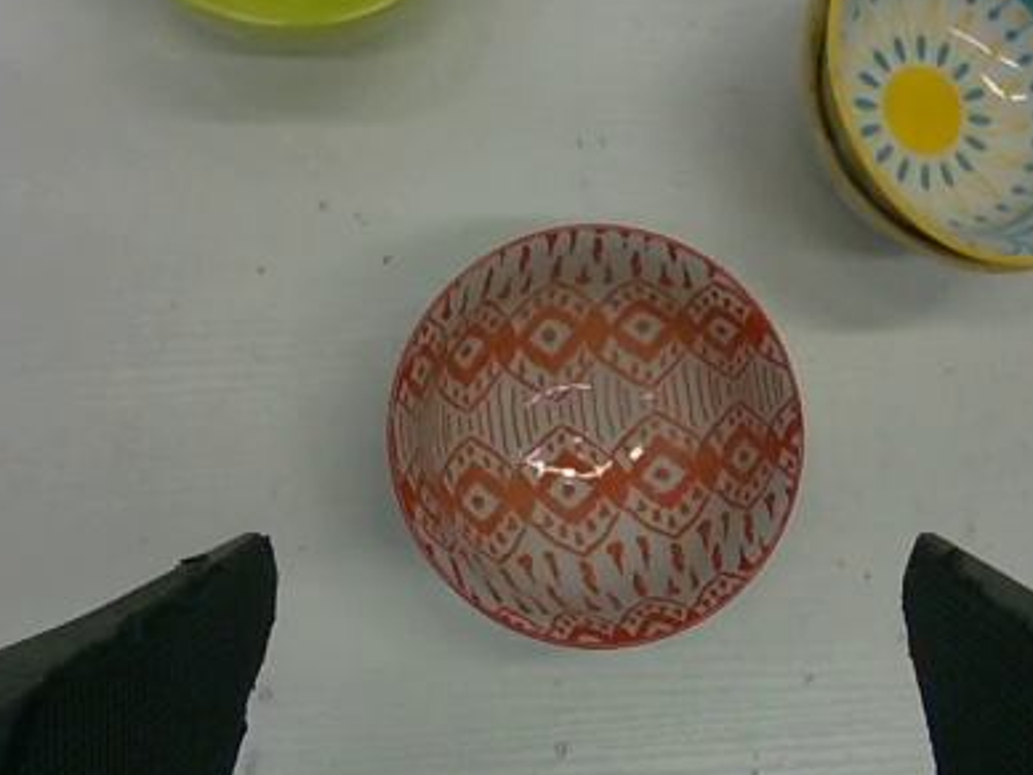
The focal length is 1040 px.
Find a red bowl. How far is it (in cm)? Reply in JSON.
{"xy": [597, 435], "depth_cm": 33.3}
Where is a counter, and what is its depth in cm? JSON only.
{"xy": [33, 320], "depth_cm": 31.0}
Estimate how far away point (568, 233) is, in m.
0.288
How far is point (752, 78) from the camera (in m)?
0.365
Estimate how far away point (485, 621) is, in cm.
33.0
